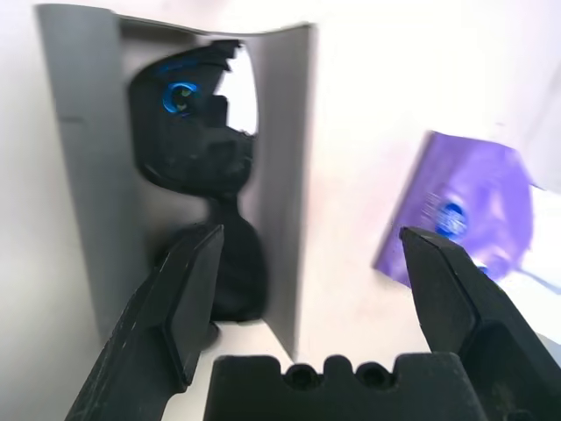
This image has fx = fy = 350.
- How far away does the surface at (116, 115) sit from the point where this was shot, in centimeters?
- 11.8 centimeters.
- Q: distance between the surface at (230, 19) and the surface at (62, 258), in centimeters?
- 12.7 centimeters.
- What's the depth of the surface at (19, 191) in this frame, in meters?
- 0.129 meters.
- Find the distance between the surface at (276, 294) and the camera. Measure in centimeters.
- 18.5 centimeters.
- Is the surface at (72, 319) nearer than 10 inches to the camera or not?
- Yes.
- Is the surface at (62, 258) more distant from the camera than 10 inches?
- No.
